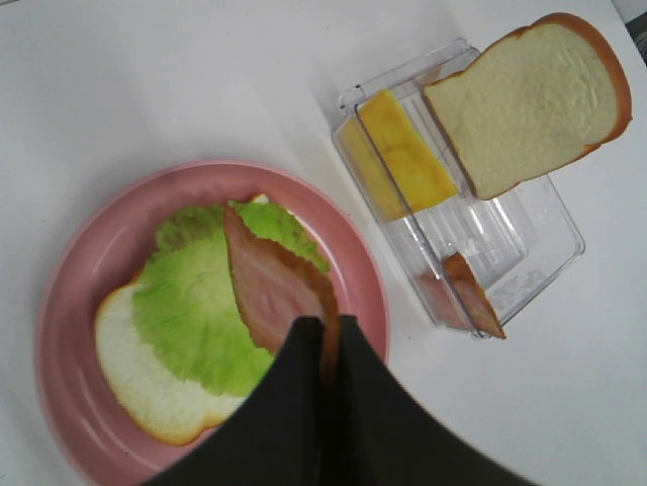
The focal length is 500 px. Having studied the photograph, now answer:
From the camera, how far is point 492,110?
0.385m

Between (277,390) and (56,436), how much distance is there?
0.752ft

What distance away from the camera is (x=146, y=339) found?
0.918 ft

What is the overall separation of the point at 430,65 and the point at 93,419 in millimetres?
326

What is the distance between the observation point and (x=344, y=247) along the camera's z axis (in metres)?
0.352

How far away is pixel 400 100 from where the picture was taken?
42.0cm

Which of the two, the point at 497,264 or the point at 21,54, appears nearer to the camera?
the point at 21,54

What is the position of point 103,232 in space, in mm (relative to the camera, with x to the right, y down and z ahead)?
(-127, 7, 292)

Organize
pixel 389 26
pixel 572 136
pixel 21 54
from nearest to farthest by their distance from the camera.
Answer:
pixel 21 54, pixel 572 136, pixel 389 26

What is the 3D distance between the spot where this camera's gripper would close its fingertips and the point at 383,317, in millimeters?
228

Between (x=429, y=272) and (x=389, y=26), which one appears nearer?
(x=429, y=272)

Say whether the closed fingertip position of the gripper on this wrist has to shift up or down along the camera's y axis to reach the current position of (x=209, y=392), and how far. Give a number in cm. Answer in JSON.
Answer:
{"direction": "down", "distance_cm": 6.7}

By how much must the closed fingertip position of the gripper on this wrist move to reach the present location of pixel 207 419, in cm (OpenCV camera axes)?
(-6.5, 8.1, 16.5)

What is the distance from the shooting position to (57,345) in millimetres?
275

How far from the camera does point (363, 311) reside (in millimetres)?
353

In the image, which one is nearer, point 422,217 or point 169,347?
point 169,347

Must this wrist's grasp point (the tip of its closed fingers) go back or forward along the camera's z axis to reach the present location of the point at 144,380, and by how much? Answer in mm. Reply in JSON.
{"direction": "forward", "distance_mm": 156}

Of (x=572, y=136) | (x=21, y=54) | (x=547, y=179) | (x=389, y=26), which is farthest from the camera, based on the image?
(x=389, y=26)

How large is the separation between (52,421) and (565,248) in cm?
38.1

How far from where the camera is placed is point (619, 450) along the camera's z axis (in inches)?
17.46

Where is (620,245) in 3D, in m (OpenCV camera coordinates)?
(0.294, 0.024, 0.495)

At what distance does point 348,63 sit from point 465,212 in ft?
0.518

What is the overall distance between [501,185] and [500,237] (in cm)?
5.4

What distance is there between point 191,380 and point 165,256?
2.84 inches

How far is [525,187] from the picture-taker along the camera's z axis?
1.432 feet

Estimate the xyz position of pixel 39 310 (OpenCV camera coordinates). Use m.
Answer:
(-0.148, 0.047, 0.265)

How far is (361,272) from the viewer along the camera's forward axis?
350 mm
